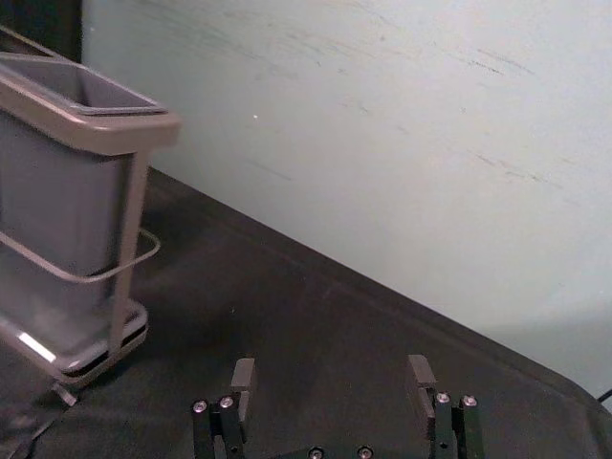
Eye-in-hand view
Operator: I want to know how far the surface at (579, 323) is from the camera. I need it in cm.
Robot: Its depth is about 67.2 cm.
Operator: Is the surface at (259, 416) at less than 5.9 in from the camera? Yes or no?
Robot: no
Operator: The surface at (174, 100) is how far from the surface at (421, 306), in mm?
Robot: They're about 636 mm apart.
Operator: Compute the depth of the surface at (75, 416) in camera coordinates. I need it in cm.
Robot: About 21.4 cm.
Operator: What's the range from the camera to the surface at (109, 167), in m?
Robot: I'd estimate 0.172 m.
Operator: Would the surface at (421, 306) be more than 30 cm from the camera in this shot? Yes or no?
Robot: yes
